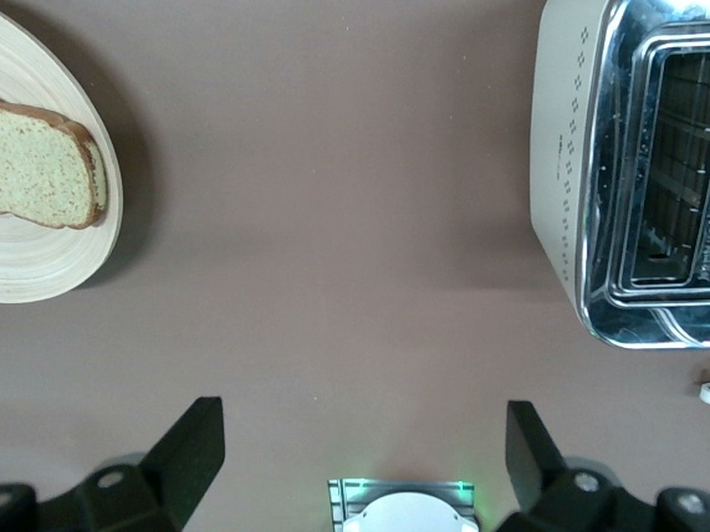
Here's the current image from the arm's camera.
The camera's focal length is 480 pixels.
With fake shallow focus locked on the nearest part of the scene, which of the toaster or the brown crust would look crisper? the toaster
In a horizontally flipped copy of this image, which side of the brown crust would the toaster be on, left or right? left
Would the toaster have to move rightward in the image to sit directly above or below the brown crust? no
